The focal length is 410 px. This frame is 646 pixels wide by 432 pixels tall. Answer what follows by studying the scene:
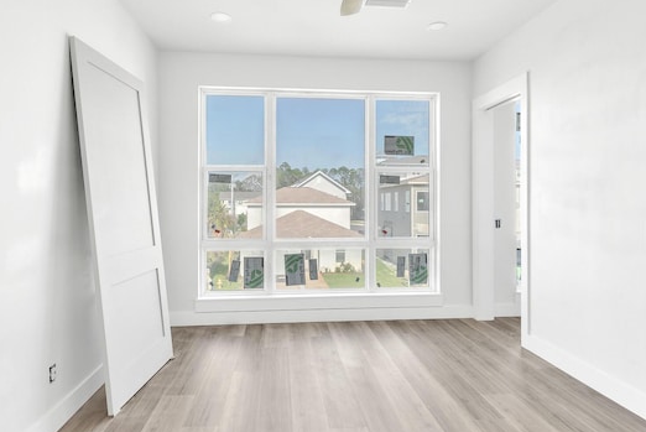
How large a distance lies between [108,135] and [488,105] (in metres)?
3.41

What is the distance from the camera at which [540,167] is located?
329 centimetres

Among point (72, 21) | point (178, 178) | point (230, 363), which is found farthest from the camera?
point (178, 178)

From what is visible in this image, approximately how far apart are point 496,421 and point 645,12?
2.44 meters

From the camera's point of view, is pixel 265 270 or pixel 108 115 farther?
pixel 265 270

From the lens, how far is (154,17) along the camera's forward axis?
10.5ft

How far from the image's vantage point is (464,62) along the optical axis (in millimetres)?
4350

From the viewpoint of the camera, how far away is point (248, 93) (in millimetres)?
4201

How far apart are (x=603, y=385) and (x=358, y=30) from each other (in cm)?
315

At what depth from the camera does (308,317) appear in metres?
4.22

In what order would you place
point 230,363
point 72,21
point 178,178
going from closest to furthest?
point 72,21, point 230,363, point 178,178

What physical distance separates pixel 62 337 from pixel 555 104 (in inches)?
142

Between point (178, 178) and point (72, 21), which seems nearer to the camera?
point (72, 21)

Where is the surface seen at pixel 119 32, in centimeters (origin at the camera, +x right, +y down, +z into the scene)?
(-151, -136, 293)

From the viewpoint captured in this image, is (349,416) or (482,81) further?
(482,81)

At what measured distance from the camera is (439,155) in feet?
14.3

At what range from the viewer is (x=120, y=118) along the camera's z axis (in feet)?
9.20

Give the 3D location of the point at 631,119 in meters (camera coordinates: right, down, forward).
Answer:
(1.81, -0.57, 2.43)

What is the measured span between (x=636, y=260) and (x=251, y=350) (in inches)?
107

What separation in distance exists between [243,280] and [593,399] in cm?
302

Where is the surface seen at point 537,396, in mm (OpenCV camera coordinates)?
(1344, 1128, 2663)

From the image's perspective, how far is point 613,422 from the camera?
236cm

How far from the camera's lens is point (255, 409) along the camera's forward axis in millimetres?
2445
